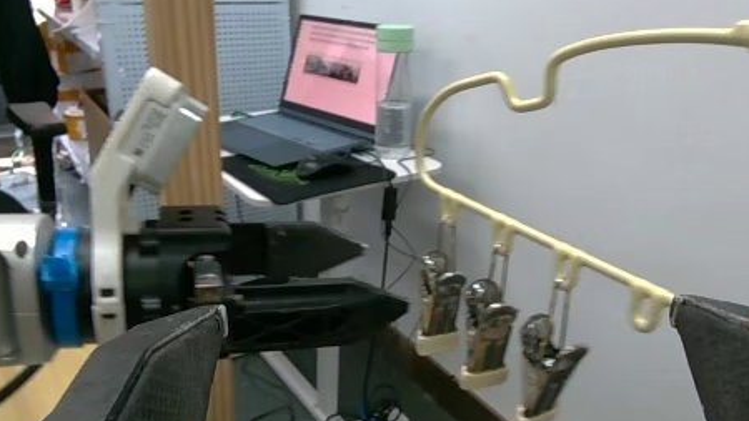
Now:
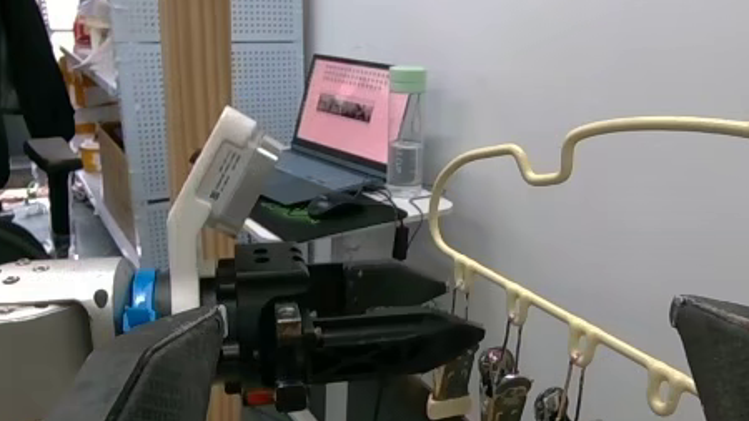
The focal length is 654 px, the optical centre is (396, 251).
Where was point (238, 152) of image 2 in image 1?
moved
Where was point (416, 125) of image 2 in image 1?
[405, 85]
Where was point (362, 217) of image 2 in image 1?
[350, 177]
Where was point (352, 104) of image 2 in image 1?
[339, 64]
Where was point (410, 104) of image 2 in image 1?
[398, 63]
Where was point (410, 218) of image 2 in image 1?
[399, 179]
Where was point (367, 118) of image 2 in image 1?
[354, 79]
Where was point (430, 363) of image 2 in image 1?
moved
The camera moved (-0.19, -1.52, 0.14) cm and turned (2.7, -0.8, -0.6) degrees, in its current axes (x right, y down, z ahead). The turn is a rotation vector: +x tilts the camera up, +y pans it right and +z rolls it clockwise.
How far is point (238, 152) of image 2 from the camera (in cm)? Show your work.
In image 1: it moved, so can't triangulate
Estimated depth ≈ 25.4 cm
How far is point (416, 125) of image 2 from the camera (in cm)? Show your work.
In image 1: (405, 85)
Lens distortion: small
With the camera's turn undone = (405, 85) rotated by (-2.7, 0.8, 0.6) degrees = (416, 118)
Parallax in y = 118 − 125 = -7 px, too small to triangulate
Estimated depth ≈ 130.9 cm
